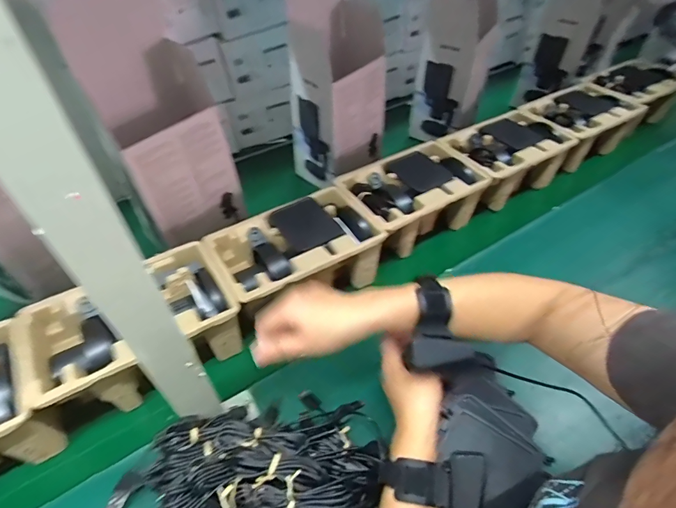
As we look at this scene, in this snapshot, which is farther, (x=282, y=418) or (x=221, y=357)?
(x=221, y=357)

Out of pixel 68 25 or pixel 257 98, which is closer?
pixel 68 25

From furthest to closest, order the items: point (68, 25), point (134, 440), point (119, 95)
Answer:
point (119, 95)
point (68, 25)
point (134, 440)

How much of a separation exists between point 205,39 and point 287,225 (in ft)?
1.316

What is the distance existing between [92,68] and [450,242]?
0.742m

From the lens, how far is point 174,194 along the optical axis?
1.903 ft

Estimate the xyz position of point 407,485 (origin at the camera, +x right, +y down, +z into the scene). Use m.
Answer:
(0.062, 0.206, 0.348)

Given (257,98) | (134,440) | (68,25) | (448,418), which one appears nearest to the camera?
(448,418)

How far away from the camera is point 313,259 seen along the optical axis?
0.519m

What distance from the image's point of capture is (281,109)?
845 millimetres

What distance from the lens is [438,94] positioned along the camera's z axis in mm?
820

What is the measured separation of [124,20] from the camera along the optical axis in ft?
2.135

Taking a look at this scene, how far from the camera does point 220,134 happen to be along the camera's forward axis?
1.922ft

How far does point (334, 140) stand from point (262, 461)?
52.3cm

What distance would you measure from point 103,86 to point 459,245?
74.7cm

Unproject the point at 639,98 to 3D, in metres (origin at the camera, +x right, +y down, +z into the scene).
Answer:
(0.625, -0.322, 0.807)

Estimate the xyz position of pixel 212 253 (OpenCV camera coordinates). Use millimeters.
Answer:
(-171, 0, 530)

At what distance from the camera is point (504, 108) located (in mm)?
1164

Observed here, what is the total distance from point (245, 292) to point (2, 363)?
0.265 m

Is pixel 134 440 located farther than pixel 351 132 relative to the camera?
No

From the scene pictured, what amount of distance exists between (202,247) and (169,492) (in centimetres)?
29.1

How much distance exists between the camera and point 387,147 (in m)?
0.919

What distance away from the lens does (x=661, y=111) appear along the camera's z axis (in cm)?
83.4
